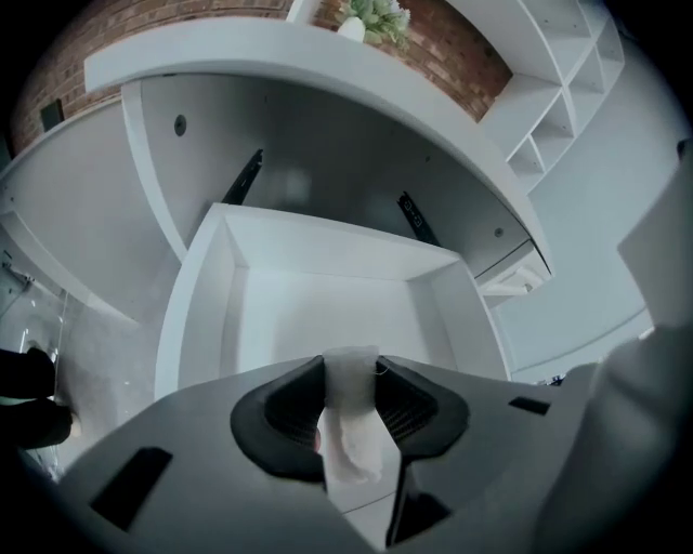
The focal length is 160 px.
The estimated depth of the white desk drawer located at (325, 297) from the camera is 174 millimeters.
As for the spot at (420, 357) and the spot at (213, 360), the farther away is the spot at (420, 357).
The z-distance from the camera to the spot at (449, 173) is 232 millimeters.
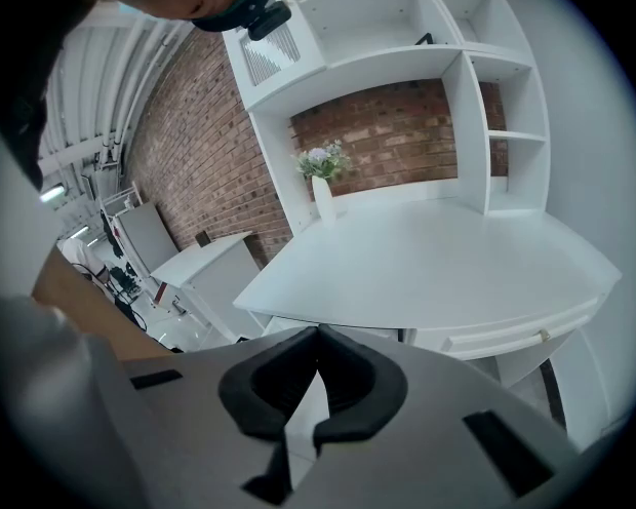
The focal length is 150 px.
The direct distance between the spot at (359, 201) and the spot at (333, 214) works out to 147 millimeters.
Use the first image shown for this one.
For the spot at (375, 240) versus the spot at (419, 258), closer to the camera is the spot at (375, 240).
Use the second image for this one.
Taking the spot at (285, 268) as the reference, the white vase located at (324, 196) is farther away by 151 millimeters.
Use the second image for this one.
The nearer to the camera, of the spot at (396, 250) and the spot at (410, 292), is the spot at (410, 292).
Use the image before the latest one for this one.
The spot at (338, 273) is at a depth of 188 millimeters.
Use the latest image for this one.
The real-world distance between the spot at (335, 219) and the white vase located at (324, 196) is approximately 107 millimeters.
